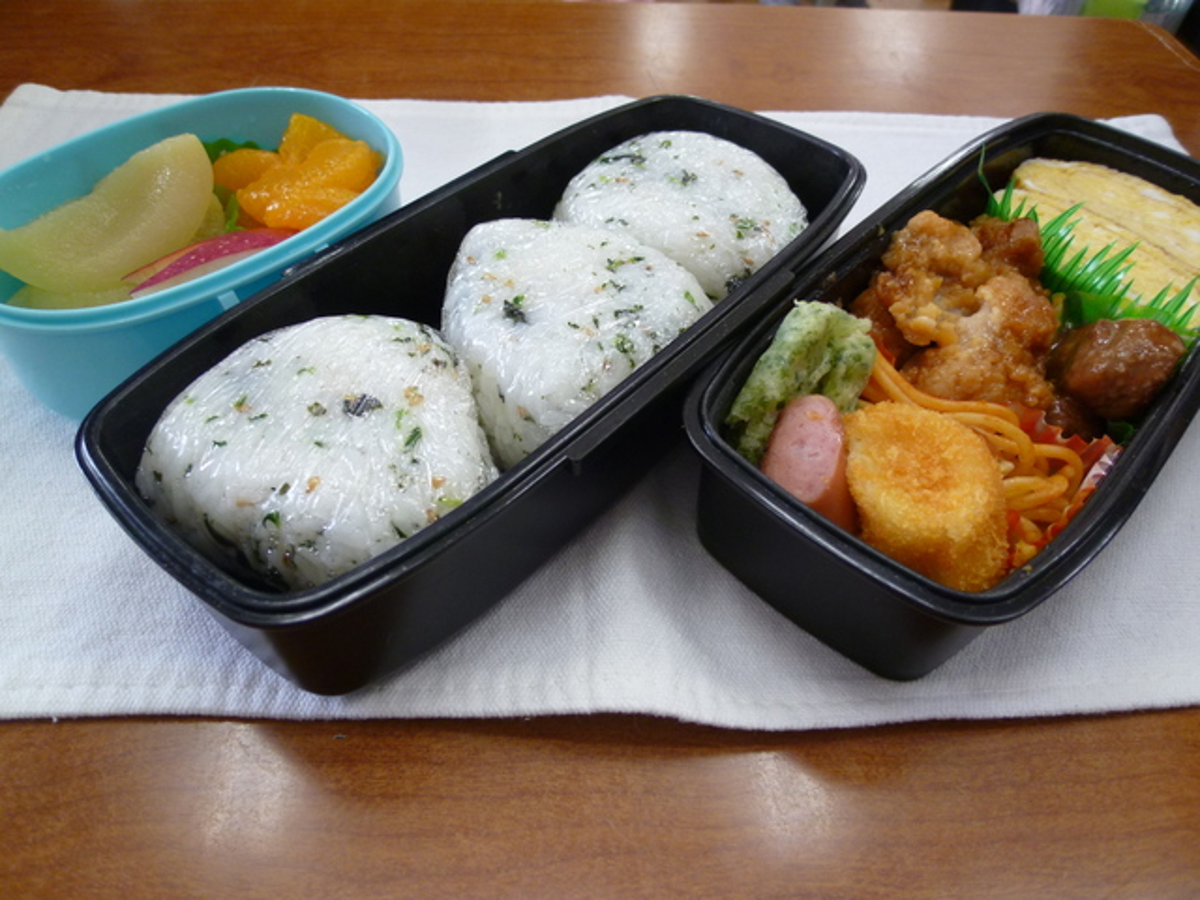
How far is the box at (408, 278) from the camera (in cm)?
21.9
